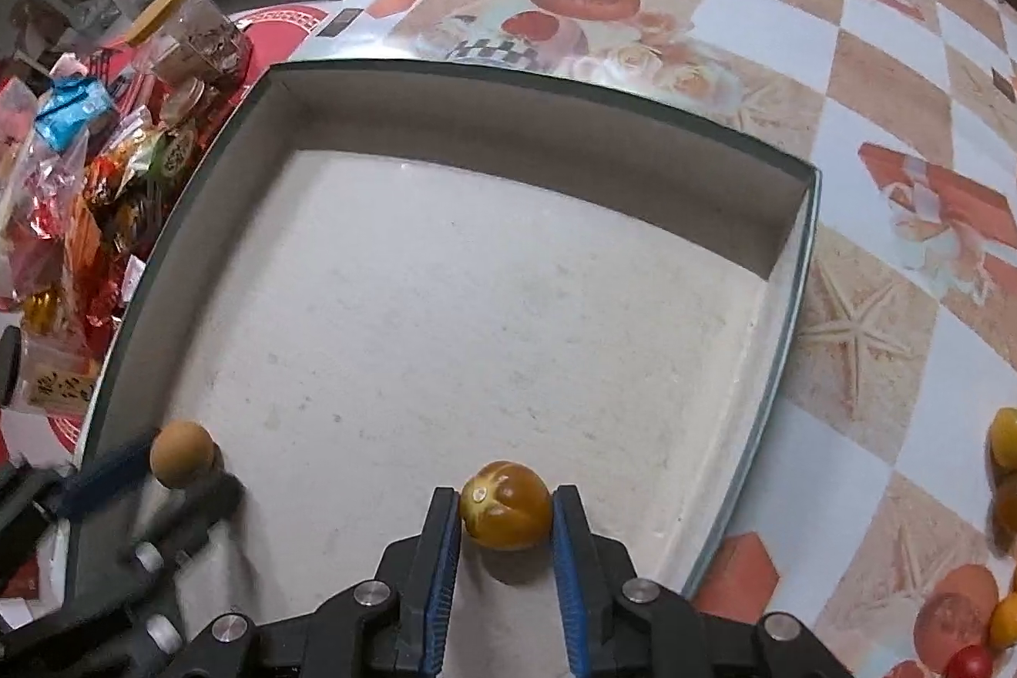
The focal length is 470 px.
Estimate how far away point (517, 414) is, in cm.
13.6
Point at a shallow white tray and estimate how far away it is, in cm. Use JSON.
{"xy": [530, 113], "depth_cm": 13.7}
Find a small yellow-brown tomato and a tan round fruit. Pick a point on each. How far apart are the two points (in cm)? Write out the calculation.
Small yellow-brown tomato: at (505, 504), depth ≈ 11.2 cm
Tan round fruit: at (182, 454), depth ≈ 13.9 cm
Difference in the image plane ≈ 11.4 cm
Depth difference = 13.9 − 11.2 = 2.7 cm
Total distance = √(difference in the image plane² + depth difference²) = √(11.4² + 2.7²) = 11.7 cm
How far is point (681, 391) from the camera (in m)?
0.13
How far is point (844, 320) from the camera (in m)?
0.12
